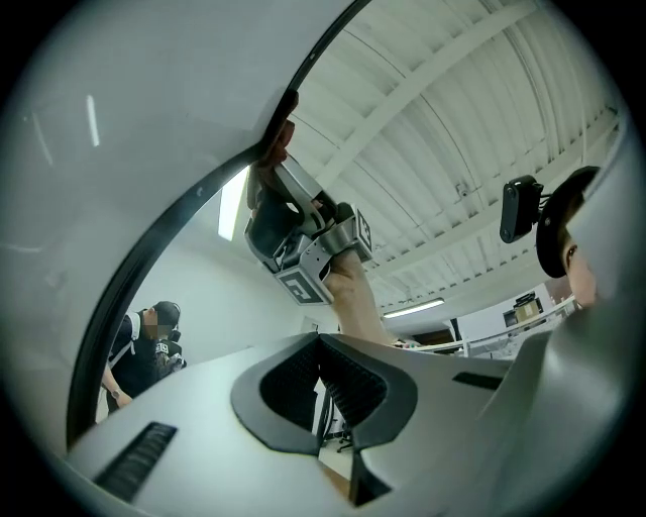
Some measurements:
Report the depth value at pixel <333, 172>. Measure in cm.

113.7

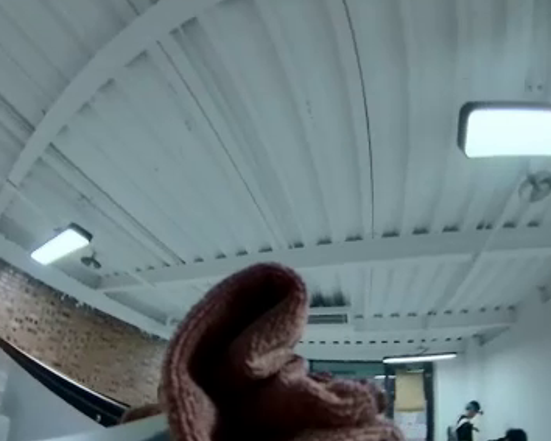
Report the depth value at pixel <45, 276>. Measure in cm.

201.4

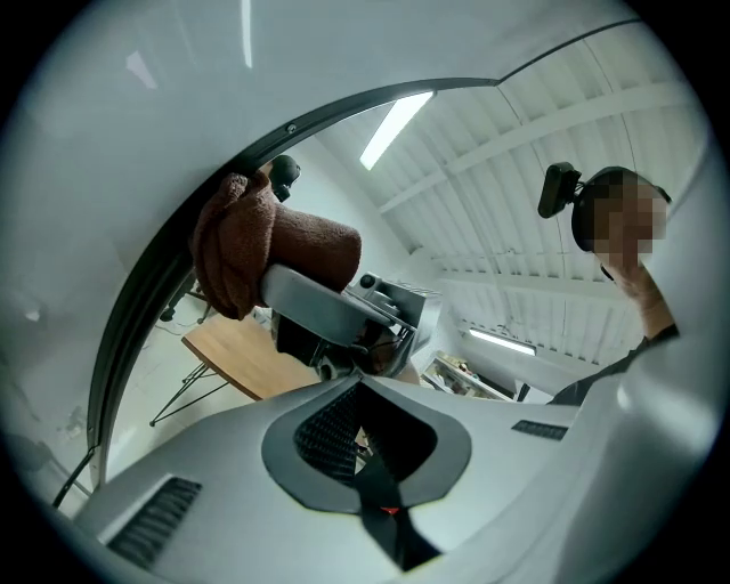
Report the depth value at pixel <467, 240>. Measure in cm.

194.4

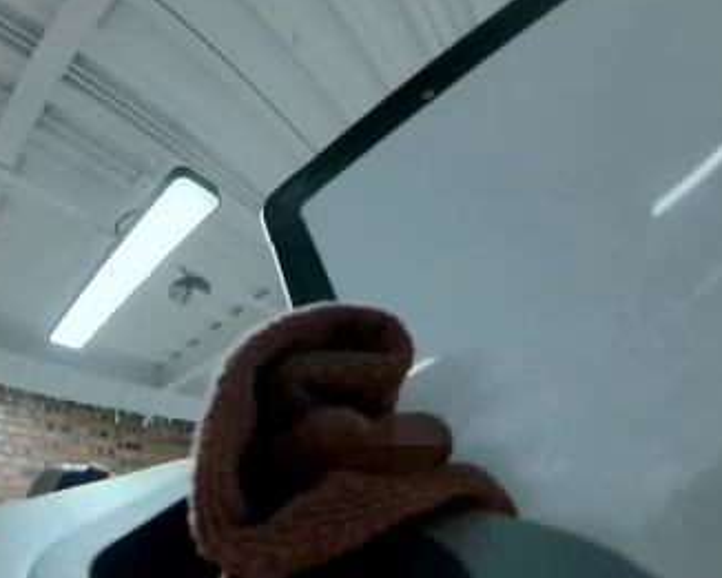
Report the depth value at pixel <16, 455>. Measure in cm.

104.0

